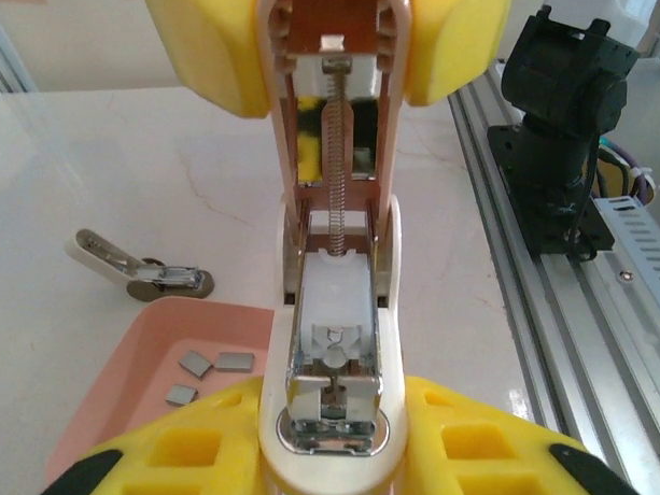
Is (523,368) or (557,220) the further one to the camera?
(557,220)

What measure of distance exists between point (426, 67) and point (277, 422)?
0.063 metres

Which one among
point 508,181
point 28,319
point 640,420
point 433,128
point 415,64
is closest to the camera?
point 415,64

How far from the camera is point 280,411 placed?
7.6 centimetres

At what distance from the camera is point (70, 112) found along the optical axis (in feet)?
2.011

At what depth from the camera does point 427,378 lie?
28.5cm

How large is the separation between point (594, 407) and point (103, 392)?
0.305 metres

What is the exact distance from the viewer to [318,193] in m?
0.087

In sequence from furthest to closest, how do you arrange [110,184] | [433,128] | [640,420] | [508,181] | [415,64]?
[433,128], [110,184], [508,181], [640,420], [415,64]

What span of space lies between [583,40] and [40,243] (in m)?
0.500

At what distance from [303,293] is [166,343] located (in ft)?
0.859

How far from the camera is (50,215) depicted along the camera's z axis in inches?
17.43

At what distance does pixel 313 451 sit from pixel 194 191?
421 mm

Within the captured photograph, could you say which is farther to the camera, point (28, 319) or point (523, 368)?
point (28, 319)

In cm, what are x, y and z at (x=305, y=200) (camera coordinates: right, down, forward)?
(-0.5, -1.0, 8.9)

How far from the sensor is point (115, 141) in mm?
542

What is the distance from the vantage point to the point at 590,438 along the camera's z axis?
0.822ft

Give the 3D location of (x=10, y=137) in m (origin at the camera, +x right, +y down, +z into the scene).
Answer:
(-0.439, -0.152, 0.573)

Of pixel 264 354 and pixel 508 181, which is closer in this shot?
pixel 264 354

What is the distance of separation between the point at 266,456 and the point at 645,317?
0.336m

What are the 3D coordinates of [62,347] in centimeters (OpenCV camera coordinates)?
(-20.7, 7.7, 32.4)

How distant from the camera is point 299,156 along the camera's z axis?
0.266ft

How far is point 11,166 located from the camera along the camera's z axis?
518 millimetres
